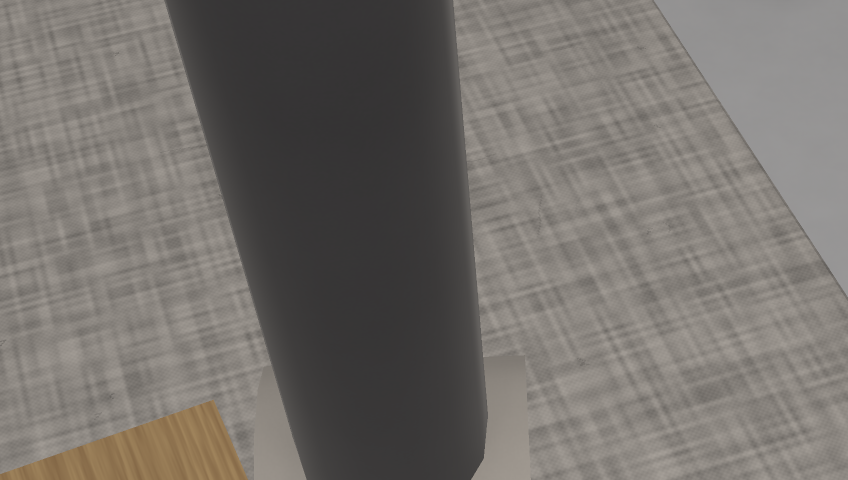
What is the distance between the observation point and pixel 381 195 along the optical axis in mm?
354

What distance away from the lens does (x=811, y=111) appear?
2.192 metres

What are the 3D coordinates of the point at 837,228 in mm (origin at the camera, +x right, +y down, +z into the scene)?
(452, -13, 2057)

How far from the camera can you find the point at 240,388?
737 millimetres

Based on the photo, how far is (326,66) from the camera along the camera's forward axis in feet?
1.037

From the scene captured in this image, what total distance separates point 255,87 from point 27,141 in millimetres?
547

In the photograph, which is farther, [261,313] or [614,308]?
[614,308]

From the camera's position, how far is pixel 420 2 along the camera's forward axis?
0.319m

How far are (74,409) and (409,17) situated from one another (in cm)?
45.1

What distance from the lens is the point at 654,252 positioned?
0.774 m

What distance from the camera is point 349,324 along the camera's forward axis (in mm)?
393

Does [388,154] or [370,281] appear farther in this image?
[370,281]

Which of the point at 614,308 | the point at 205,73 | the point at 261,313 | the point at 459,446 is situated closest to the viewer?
the point at 205,73

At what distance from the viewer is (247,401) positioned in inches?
28.83

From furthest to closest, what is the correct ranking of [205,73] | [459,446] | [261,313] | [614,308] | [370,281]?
[614,308] > [459,446] > [261,313] > [370,281] > [205,73]

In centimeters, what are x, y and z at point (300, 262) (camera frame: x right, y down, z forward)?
(-2.4, 0.4, 37.3)

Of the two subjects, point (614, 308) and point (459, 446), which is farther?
point (614, 308)

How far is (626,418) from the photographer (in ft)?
2.342

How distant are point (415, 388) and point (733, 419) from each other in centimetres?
31.2

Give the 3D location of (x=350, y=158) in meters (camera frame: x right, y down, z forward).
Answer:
(-0.013, -0.015, 0.340)

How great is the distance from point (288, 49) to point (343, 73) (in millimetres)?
12

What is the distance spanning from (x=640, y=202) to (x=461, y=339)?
38.0cm

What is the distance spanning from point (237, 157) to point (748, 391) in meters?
0.410
